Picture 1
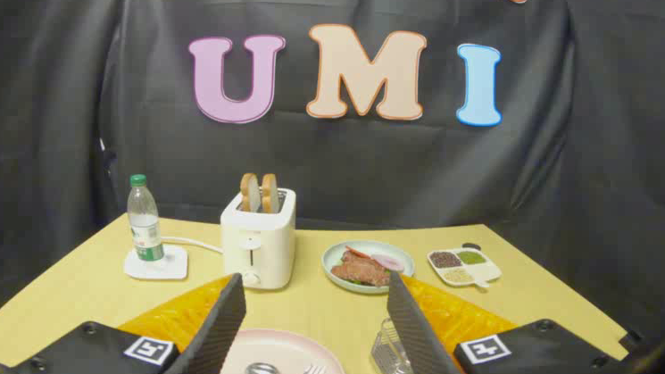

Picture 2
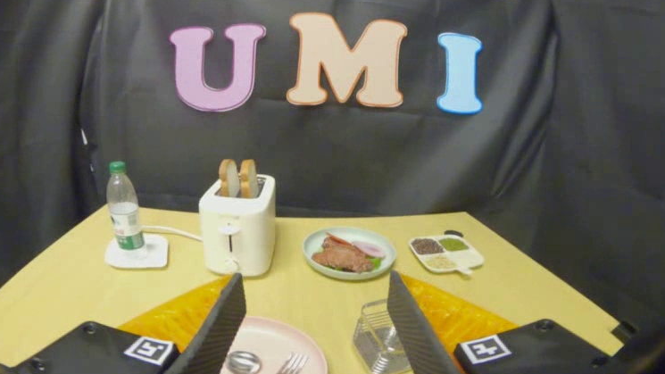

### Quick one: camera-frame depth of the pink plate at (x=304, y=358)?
326 mm

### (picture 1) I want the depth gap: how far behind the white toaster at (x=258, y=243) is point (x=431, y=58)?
289 mm

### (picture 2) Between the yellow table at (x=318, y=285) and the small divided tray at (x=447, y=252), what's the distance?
303 mm

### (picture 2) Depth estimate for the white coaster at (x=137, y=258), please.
480 mm

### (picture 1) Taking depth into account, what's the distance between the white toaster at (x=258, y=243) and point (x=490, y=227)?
825 mm

